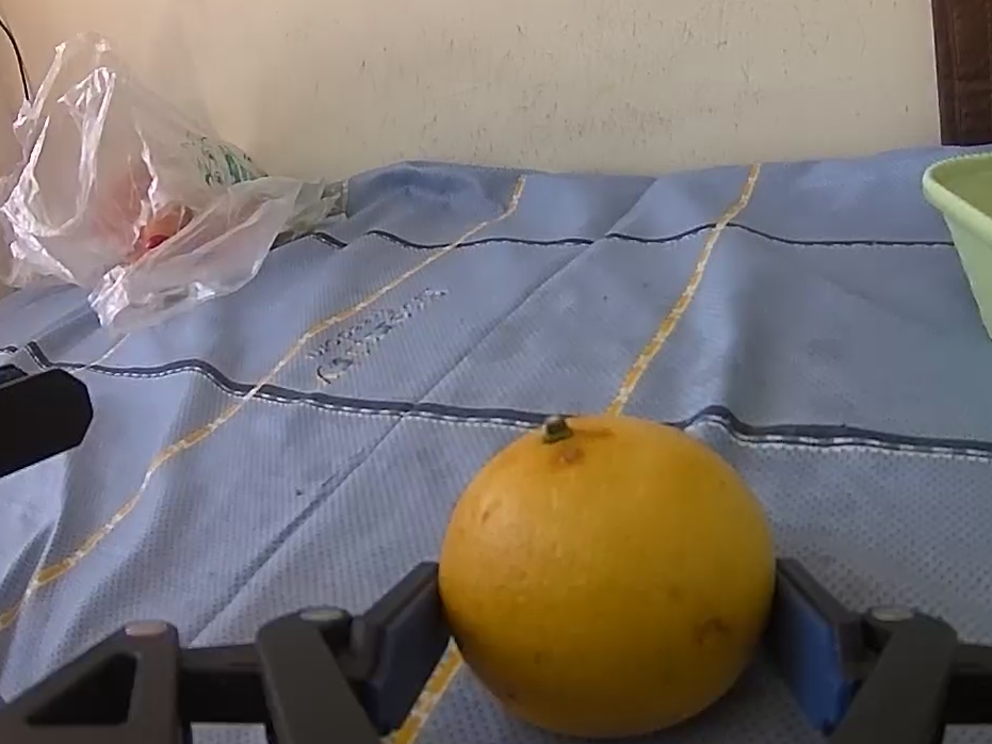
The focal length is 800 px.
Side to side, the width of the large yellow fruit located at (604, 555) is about 5 cm.
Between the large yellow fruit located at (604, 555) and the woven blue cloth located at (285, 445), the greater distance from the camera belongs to the woven blue cloth.
